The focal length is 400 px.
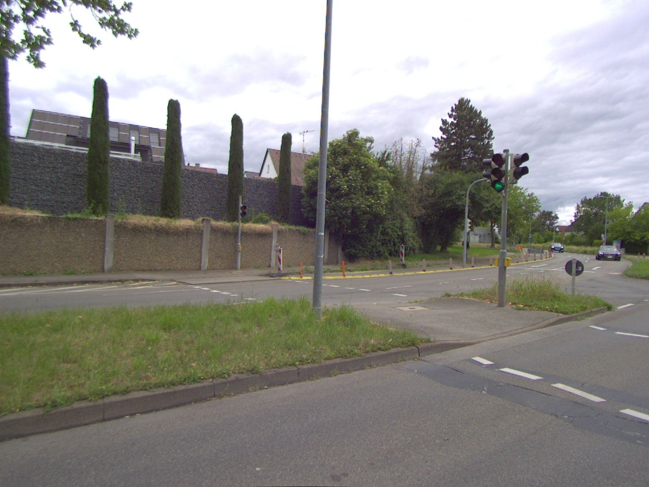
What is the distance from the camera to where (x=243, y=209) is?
76.7 feet

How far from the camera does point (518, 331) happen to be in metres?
7.32

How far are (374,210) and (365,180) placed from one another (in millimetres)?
1988

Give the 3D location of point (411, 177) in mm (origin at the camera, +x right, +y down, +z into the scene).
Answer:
(6798, -4907, 31630)

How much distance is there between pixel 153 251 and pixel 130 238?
3.45 ft

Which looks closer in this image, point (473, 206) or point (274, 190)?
point (274, 190)

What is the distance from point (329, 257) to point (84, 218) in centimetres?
1374

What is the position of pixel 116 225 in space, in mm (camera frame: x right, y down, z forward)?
(-8471, -719, 15828)

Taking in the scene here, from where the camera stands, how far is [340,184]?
22794 mm

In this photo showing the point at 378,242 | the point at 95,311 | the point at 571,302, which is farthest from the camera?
the point at 378,242

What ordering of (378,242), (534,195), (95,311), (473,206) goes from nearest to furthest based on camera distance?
(95,311), (378,242), (473,206), (534,195)

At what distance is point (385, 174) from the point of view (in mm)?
24974

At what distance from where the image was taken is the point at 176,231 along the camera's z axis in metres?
17.4

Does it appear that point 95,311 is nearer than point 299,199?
Yes

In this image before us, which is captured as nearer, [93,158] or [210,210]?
[93,158]

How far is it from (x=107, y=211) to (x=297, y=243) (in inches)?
400

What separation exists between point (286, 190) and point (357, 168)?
4389mm

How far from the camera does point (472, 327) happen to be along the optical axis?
24.1ft

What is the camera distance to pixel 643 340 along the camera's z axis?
6.87 meters

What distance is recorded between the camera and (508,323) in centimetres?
772

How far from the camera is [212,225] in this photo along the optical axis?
18.5 m

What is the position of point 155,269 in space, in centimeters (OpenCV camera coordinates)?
(-715, 105, 1657)

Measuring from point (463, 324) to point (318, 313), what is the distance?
8.77ft
